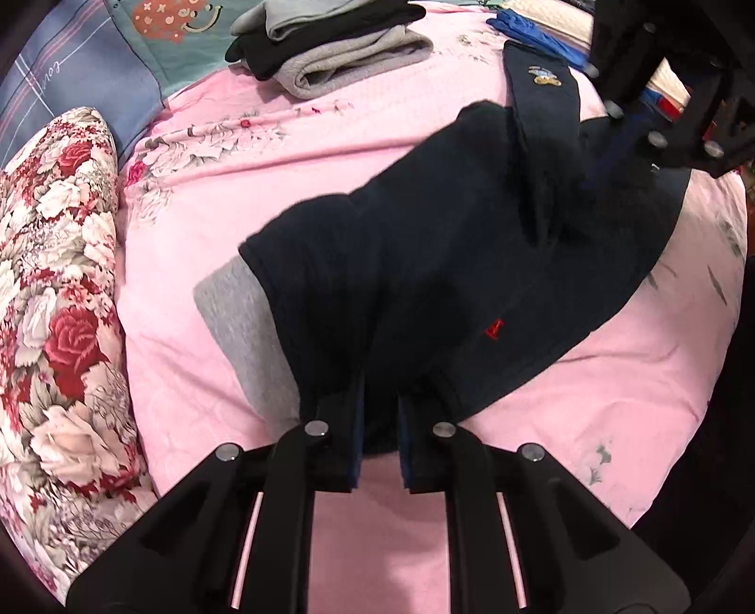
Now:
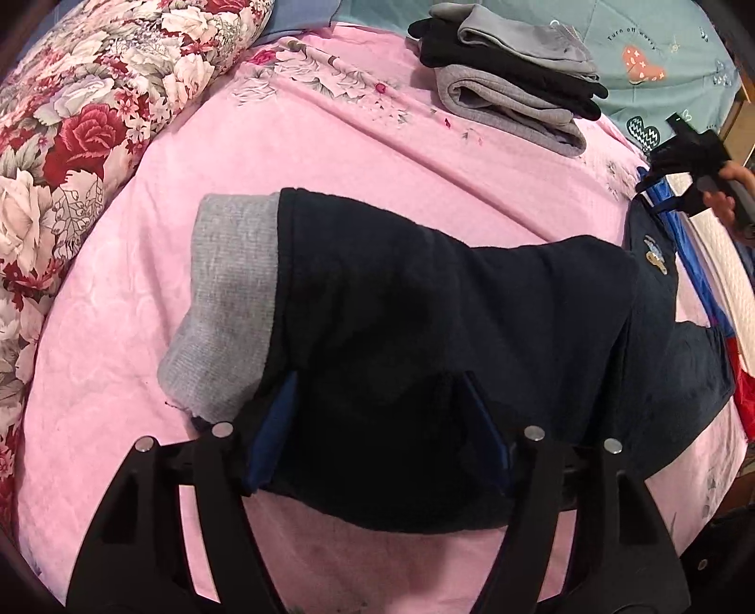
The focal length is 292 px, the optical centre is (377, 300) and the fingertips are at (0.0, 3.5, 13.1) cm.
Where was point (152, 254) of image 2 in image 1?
[193, 375]
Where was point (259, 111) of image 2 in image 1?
[174, 215]
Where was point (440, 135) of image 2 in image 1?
[319, 125]
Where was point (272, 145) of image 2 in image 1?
[206, 231]
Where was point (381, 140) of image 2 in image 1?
[279, 163]
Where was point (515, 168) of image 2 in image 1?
[391, 104]
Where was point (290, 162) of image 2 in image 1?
[229, 231]
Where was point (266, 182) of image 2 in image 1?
[223, 257]
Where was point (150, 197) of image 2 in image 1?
[154, 341]
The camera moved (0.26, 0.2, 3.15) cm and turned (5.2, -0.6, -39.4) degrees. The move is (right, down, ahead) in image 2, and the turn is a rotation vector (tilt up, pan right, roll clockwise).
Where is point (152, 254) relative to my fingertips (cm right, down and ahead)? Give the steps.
In image 1: (193, 375)
Lens distortion: too large to triangulate
Depth ≈ 13.7 cm
Right of the camera ≈ -13.8 cm
Down from the camera ≈ -2.8 cm
Offset = (right, down, depth) − fingertips = (-13.8, -2.8, 13.7) − (0.0, 3.5, 13.1) = (-13.8, -6.3, 0.6) cm
Between the fingers? no
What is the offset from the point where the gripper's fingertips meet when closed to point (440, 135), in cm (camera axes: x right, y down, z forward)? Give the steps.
In image 1: (319, 125)
Lens distortion: too large to triangulate
Depth ≈ 25.3 cm
Right of the camera ≈ 6.3 cm
Down from the camera ≈ -16.5 cm
Offset = (right, down, depth) − fingertips = (6.3, -16.5, 25.3) − (0.0, 3.5, 13.1) = (6.3, -20.0, 12.2) cm
Between the fingers? no
